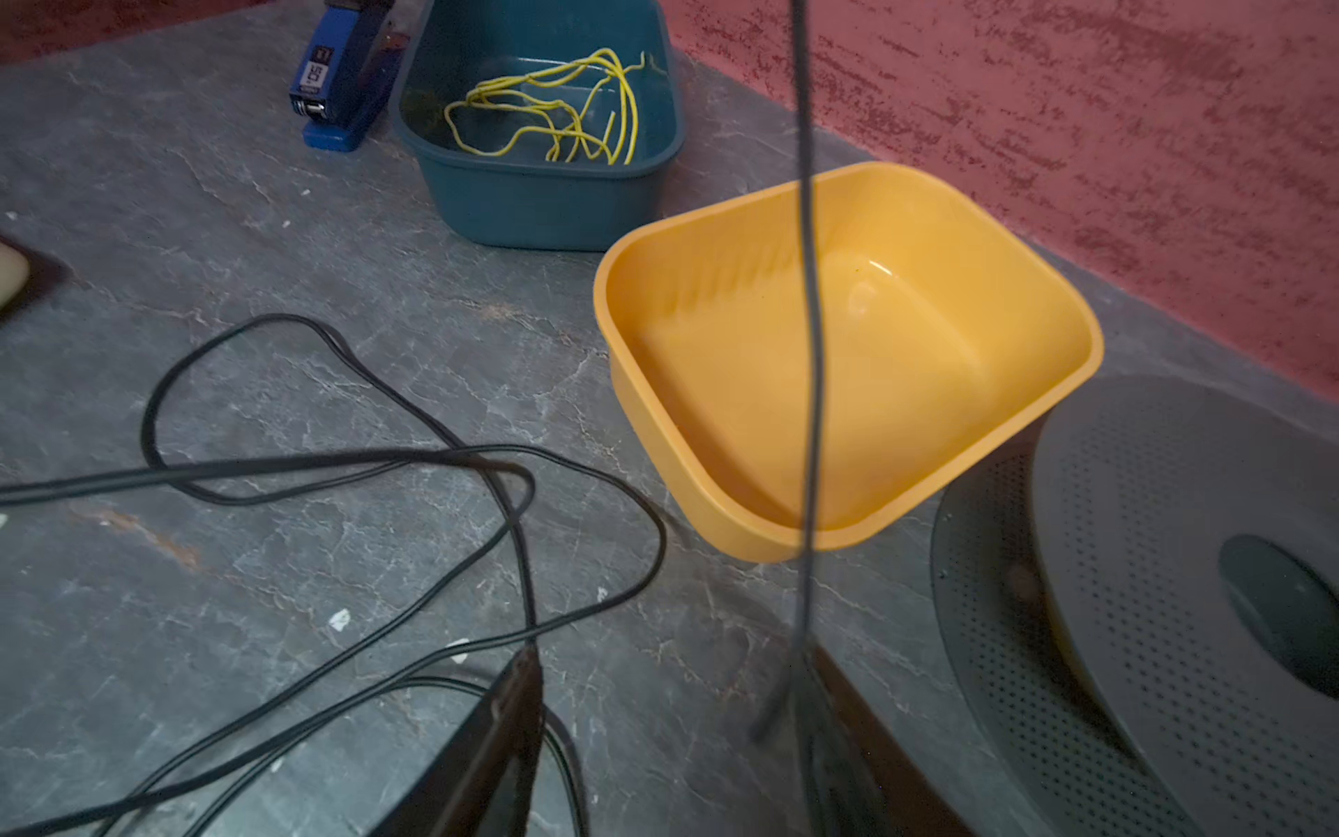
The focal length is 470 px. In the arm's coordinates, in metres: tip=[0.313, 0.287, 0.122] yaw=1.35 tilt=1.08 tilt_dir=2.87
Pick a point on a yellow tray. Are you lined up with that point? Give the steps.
Yellow tray: pixel (964, 335)
Going straight down, the gripper lands at: (628, 715)
Gap right in the picture ≈ 0.209 m
Gap up in the picture ≈ 0.193 m
Picture right, in the arm's axes = (cos(yaw), sin(yaw)) = (cos(1.35), sin(1.35)) = (0.219, 0.976)
Picture up, in the arm's axes = (-sin(yaw), cos(yaw)) = (-0.976, 0.219)
Move = gap right × picture right + gap up × picture up = 0.209 × (0.219, 0.976) + 0.193 × (-0.976, 0.219) = (-0.143, 0.246) m
New position = tip + move = (0.313, 0.287) + (-0.143, 0.246) = (0.170, 0.533) m
Distance to move = √((-0.143)² + 0.246²) = 0.285 m
Lined up (within 0.02 m)? 0.285 ≥ 0.02, so no
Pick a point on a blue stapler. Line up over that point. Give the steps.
Blue stapler: pixel (341, 85)
Going straight down, the gripper lands at: (628, 715)
Gap right in the picture ≈ -0.208 m
Gap up in the picture ≈ 0.339 m
Picture right, in the arm's axes = (cos(yaw), sin(yaw)) = (cos(1.35), sin(1.35)) = (0.219, 0.976)
Picture up, in the arm's axes = (-sin(yaw), cos(yaw)) = (-0.976, 0.219)
Move = gap right × picture right + gap up × picture up = -0.208 × (0.219, 0.976) + 0.339 × (-0.976, 0.219) = (-0.376, -0.129) m
New position = tip + move = (0.313, 0.287) + (-0.376, -0.129) = (-0.063, 0.158) m
Distance to move = √((-0.376)² + (-0.129)²) = 0.398 m
Lined up before moving (within 0.02 m)? 0.398 ≥ 0.02, so no
